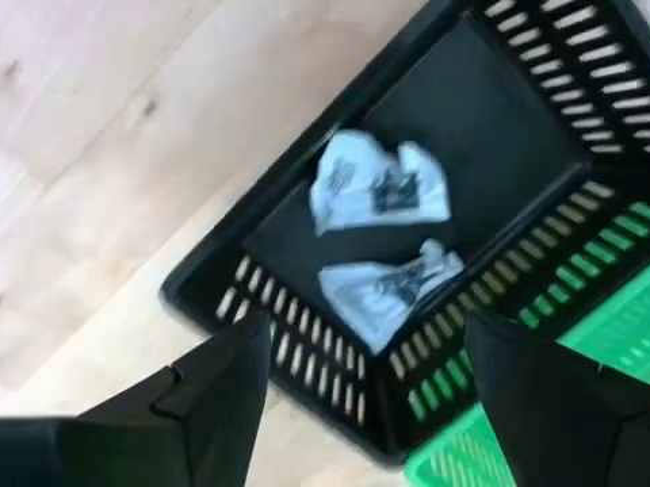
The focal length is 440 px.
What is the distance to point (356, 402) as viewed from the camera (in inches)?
6.62

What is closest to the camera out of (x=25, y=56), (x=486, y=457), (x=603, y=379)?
(x=603, y=379)

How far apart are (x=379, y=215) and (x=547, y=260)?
0.217 feet

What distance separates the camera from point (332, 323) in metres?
0.19

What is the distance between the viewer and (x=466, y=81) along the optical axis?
0.16 metres

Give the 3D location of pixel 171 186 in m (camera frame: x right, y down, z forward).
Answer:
(-0.060, -0.023, 0.172)

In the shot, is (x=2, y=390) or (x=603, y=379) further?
(x=2, y=390)

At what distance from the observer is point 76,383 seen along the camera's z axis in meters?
0.20

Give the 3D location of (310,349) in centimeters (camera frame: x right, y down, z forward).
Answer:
(-0.6, 4.1, 17.0)

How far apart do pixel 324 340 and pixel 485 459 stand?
0.11 meters

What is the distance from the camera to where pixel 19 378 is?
0.20 m

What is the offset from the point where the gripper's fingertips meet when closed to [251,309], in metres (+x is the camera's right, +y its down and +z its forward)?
(-0.037, 0.004, 0.050)

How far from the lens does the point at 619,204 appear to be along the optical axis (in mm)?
157

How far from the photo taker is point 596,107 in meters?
0.15

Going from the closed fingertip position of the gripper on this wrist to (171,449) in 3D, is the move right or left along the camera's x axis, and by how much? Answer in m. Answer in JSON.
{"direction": "left", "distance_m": 0.030}

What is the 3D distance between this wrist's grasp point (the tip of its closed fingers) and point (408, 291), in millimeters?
81

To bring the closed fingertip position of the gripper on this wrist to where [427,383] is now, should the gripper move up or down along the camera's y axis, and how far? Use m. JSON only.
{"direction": "down", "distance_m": 0.035}

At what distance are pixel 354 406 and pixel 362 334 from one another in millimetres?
35

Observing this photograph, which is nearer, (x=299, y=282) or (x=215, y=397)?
(x=215, y=397)

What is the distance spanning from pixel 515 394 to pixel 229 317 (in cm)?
9.5

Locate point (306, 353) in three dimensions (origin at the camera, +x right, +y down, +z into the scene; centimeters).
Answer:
(-0.7, 4.2, 16.6)

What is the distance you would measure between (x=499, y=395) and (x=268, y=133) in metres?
0.12

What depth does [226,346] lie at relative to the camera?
0.272ft

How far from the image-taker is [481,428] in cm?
22.0

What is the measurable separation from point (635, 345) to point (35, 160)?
27.7cm

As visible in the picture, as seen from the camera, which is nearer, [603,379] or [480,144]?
[603,379]

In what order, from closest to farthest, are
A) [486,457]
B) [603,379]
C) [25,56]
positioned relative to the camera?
[603,379] < [25,56] < [486,457]
